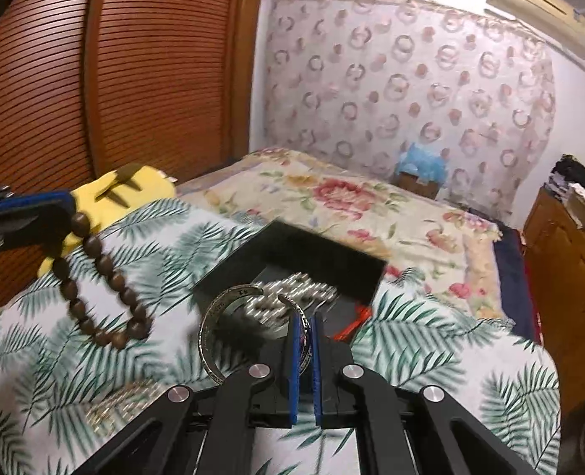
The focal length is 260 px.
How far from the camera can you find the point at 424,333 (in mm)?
229

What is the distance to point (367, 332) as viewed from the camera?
0.233 metres

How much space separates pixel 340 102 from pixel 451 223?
1.300m

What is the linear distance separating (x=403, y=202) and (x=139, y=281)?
111.7cm

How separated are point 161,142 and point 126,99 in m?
0.264

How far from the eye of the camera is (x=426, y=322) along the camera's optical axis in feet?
0.785

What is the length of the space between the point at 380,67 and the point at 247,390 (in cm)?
204.3

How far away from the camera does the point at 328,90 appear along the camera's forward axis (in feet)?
5.839

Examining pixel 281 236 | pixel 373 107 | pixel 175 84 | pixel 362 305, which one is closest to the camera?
pixel 362 305

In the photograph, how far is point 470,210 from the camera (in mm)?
1623

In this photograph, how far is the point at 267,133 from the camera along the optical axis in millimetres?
2219

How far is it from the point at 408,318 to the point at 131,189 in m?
0.708

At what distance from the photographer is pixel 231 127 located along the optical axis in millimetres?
1274

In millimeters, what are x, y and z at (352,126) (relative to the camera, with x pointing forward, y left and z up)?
(1846, -456, 870)

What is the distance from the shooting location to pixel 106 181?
1.828 ft

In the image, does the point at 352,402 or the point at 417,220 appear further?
the point at 417,220

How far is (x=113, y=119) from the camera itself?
0.669m

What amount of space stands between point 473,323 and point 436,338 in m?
0.061

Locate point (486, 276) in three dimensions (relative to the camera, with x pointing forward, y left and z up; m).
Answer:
(0.734, -0.699, -0.127)

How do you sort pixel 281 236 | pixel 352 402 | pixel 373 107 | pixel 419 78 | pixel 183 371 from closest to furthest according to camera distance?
pixel 352 402, pixel 183 371, pixel 281 236, pixel 419 78, pixel 373 107

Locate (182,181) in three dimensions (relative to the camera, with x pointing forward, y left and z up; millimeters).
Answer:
(1108, 509, 267)

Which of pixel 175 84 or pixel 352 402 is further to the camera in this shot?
pixel 175 84
